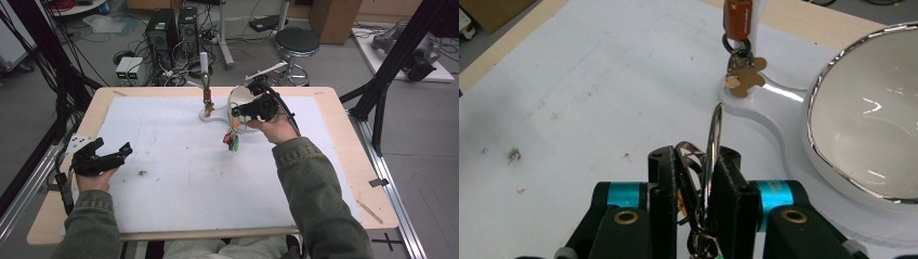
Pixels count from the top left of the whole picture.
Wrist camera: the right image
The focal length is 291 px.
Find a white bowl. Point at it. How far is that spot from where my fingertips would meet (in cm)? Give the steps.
Where the fingertips would meet: pixel (684, 176), depth ≈ 11.2 cm
White bowl: pixel (886, 126), depth ≈ 26.0 cm
Forward = object depth - fingertip depth = 26.0 - 11.2 = 14.8 cm
Right of the fingertips ≈ 19.4 cm
Down from the fingertips ≈ -3.7 cm
Total distance = sqrt(forward^2 + right^2 + down^2) = sqrt(14.8^2 + 19.4^2 + (-3.7)^2) = 24.7 cm
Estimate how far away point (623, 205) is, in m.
0.083
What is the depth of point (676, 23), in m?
0.413
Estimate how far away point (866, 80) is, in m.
0.240
